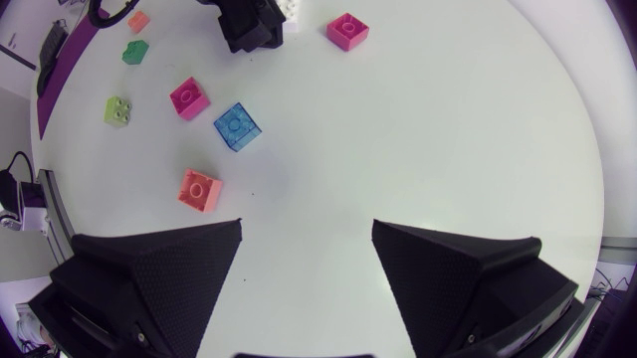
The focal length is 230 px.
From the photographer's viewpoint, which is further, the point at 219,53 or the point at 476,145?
the point at 219,53

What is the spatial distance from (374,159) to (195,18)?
0.968ft

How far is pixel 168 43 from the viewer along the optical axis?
22.9cm

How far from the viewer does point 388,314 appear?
18.0 centimetres

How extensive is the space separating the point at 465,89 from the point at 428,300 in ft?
0.790

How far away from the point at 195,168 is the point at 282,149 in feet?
0.295

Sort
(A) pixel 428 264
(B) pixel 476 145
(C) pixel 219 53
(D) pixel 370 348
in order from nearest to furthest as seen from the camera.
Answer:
(A) pixel 428 264 < (D) pixel 370 348 < (B) pixel 476 145 < (C) pixel 219 53

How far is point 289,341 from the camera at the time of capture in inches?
7.06

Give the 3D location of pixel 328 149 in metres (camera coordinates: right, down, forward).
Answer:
(0.017, -0.016, 0.202)

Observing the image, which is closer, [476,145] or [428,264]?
[428,264]

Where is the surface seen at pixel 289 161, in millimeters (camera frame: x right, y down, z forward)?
(-19, -5, 202)

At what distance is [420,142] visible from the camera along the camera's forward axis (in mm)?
200

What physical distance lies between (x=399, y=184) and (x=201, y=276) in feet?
0.579

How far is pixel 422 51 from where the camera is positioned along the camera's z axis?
213mm

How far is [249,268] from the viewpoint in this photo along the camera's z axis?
191 millimetres

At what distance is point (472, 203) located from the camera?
190 mm

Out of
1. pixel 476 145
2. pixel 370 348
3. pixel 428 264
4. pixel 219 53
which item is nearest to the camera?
pixel 428 264

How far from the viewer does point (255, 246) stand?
194mm

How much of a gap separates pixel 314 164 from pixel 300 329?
0.537 feet

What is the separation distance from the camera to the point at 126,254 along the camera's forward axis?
41 mm

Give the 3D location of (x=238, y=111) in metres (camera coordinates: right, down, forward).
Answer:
(-0.064, -0.050, 0.191)

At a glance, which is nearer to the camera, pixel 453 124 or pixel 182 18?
pixel 453 124
